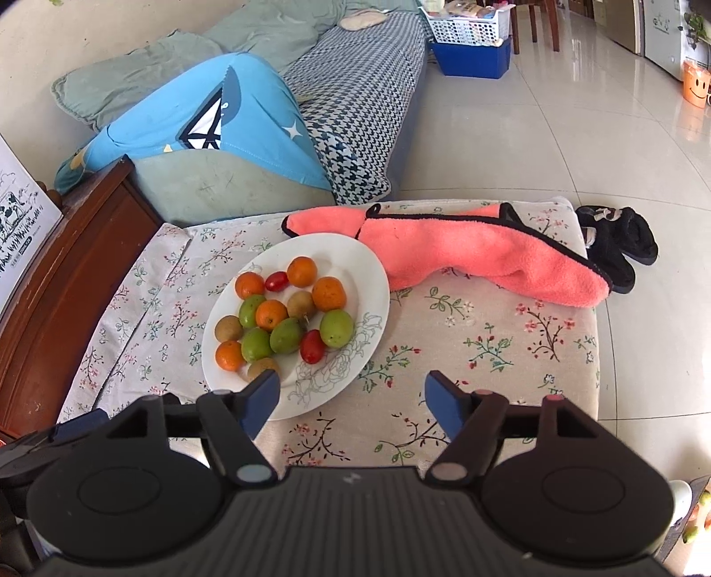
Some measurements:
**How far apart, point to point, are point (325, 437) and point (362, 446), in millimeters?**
I'd say 31 mm.

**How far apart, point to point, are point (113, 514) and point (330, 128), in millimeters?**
I'd say 551 mm.

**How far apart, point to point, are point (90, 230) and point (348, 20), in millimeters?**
I'd say 1429 mm.

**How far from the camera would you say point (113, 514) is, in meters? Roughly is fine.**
0.04 m.

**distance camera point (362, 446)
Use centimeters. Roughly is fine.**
The camera is 23 cm from point (362, 446).

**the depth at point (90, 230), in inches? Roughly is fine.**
About 15 in from the camera.

